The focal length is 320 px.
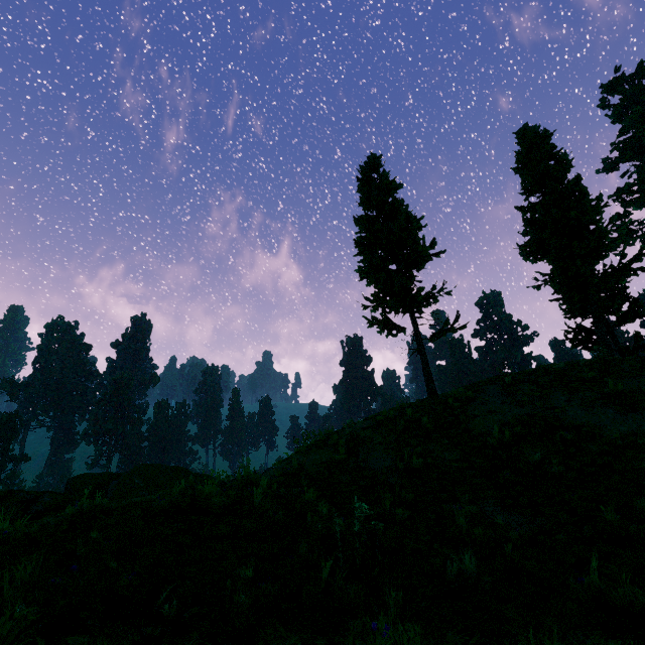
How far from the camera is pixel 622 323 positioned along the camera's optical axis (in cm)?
2219

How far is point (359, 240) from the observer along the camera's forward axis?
19.5 meters

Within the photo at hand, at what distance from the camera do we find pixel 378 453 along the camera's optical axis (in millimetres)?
10055

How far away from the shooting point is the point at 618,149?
5000 centimetres

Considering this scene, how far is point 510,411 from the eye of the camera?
10.4 meters

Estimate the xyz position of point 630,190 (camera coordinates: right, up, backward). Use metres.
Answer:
(42.36, 18.10, -44.38)

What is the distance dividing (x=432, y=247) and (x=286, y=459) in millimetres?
13779

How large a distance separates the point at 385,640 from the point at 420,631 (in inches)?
12.2

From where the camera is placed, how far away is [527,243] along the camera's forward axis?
19.7 m

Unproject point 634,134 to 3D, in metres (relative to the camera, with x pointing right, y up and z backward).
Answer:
(48.42, 29.18, -50.06)

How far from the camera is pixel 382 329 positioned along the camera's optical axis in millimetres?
18625

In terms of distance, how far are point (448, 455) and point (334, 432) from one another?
5.36 m

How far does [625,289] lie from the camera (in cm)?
2298

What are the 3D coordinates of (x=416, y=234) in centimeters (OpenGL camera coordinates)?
(505, 473, -1728)

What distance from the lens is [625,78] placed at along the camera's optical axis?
52.9 m
